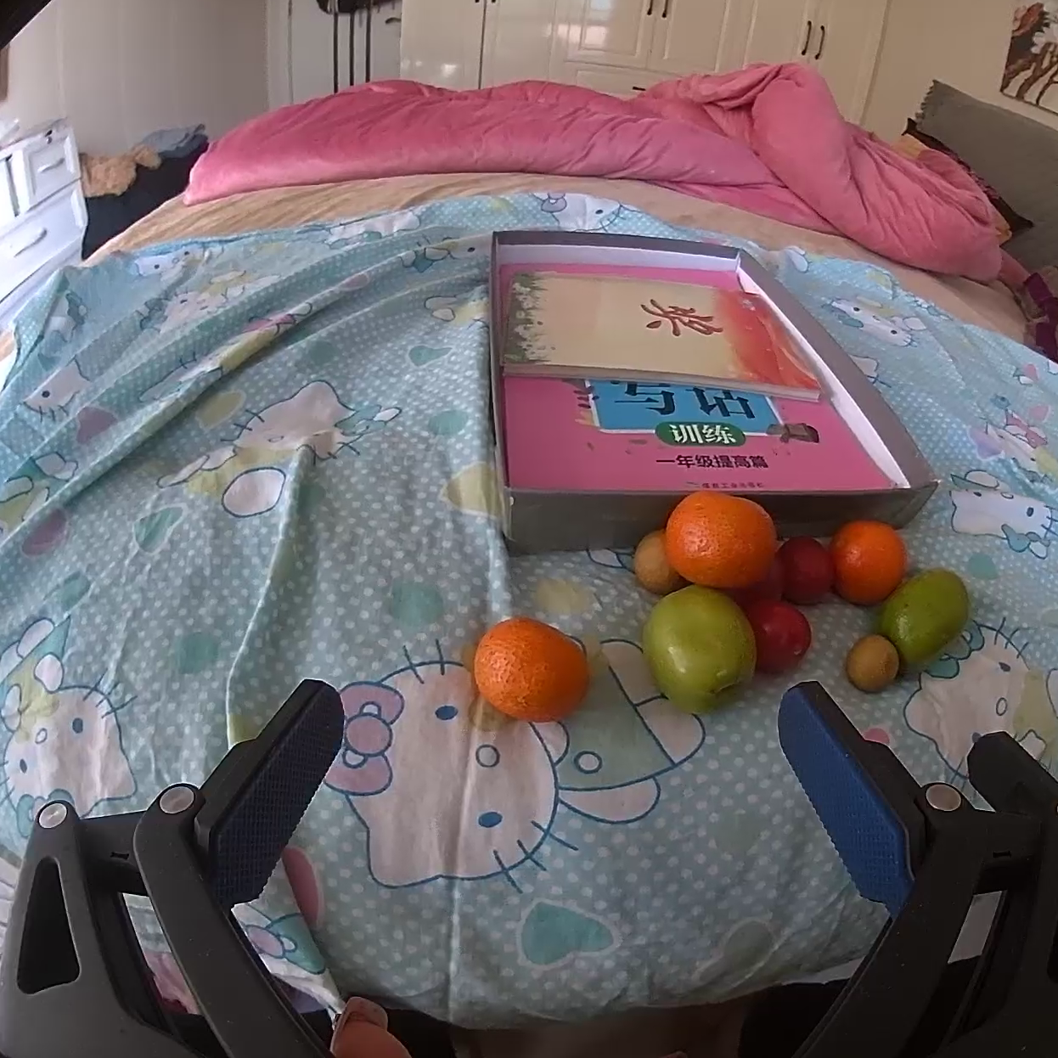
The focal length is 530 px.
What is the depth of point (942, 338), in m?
0.423
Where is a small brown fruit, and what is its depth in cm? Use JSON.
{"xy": [874, 663], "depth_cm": 18.1}
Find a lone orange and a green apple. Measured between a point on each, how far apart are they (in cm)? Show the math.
Lone orange: at (531, 670), depth ≈ 15.8 cm
Green apple: at (699, 647), depth ≈ 16.5 cm
Offset across the image ≈ 5.4 cm
Depth offset = 16.5 − 15.8 = 0.7 cm
Total distance = √(offset across the image² + depth offset²) = √(5.4² + 0.7²) = 5.4 cm
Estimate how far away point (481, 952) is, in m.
0.128
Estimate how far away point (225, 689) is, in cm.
16.1
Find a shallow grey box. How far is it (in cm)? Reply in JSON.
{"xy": [577, 520], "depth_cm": 21.4}
